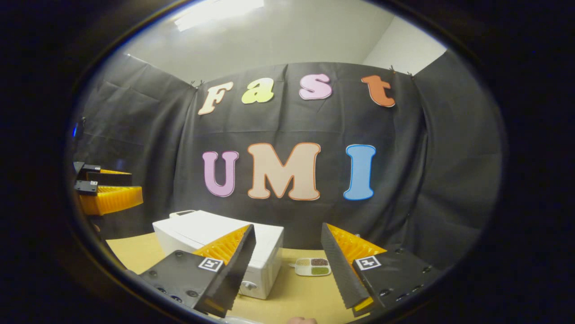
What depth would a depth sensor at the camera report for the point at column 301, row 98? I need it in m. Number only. 0.724
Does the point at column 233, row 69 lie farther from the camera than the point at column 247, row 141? yes
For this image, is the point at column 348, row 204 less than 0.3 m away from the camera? no
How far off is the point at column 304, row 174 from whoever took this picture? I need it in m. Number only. 0.680
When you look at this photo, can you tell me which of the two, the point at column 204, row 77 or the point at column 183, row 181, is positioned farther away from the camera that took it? point at column 204, row 77
